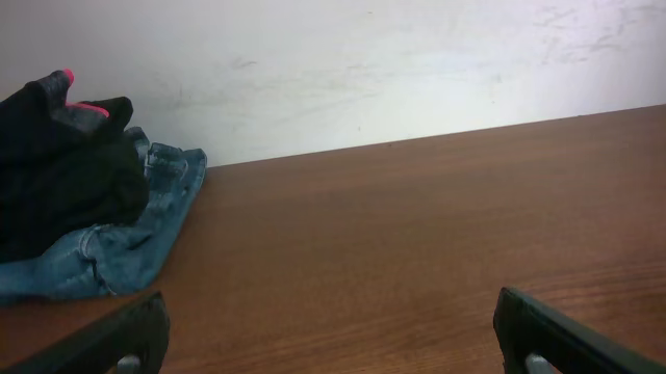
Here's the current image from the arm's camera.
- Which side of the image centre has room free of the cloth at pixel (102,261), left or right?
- right
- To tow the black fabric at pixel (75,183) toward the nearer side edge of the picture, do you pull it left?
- yes
